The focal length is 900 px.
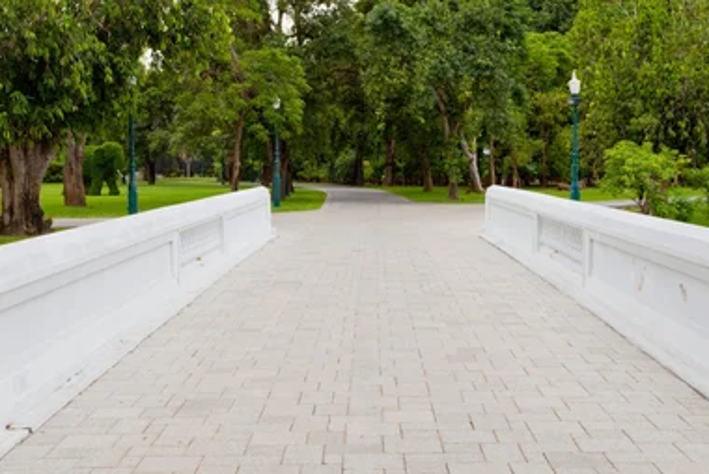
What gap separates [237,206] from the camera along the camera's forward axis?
590 inches

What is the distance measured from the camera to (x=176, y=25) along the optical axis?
19657mm

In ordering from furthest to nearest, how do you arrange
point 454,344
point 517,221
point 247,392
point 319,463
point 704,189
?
point 704,189 → point 517,221 → point 454,344 → point 247,392 → point 319,463

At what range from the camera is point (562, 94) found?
148 feet

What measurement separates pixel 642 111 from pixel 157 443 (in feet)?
85.4

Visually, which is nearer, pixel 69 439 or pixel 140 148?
pixel 69 439

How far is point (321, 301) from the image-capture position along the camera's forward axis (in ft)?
33.8

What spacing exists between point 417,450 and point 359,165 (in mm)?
62651

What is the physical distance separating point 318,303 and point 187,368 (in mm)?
3424

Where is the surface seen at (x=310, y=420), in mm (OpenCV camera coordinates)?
(-258, 1085, 5348)

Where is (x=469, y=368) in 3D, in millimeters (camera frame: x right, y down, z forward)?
(860, 986, 6749)

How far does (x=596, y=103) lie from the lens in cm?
3039

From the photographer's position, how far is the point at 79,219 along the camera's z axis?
27328mm

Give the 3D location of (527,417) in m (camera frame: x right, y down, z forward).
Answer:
(1.03, 1.08, 5.37)

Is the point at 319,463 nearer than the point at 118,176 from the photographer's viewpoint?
Yes

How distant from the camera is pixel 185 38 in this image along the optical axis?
20.0 m

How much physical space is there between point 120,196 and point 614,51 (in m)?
24.3

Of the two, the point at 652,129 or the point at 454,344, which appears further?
the point at 652,129

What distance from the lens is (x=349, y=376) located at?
6541 mm

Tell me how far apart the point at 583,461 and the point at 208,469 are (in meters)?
1.88

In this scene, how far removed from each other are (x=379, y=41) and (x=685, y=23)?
12.2m

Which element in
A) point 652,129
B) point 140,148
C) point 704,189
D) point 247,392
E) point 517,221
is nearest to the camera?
point 247,392

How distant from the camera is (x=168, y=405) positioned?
5.75 metres
